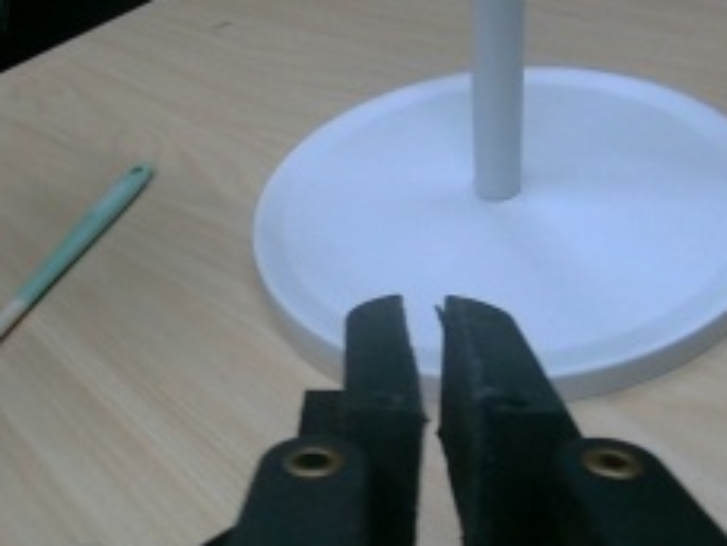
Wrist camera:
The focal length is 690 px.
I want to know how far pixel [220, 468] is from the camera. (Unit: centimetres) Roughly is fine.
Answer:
22 cm
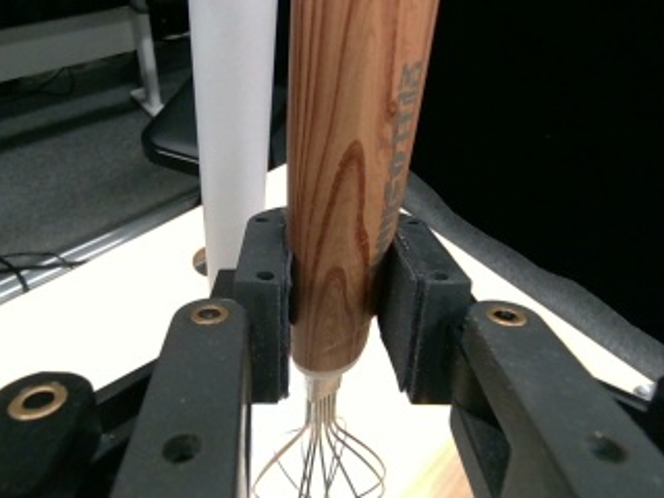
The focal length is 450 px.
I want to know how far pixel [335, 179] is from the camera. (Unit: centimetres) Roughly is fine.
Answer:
8 cm
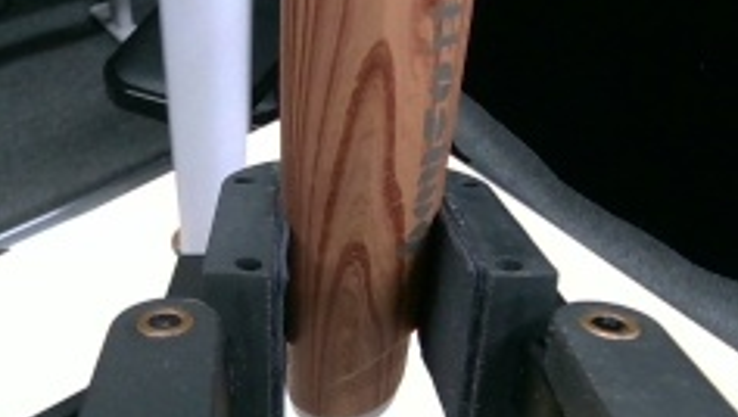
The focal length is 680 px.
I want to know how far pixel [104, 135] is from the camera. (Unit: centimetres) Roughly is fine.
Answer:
157 cm
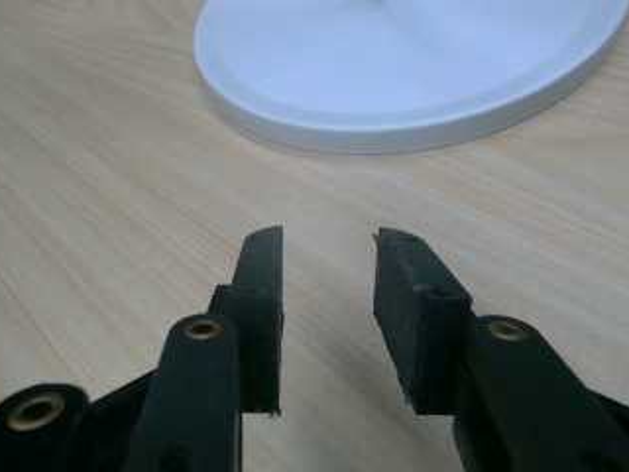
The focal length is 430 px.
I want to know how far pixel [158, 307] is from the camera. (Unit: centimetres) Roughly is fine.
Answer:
15 cm
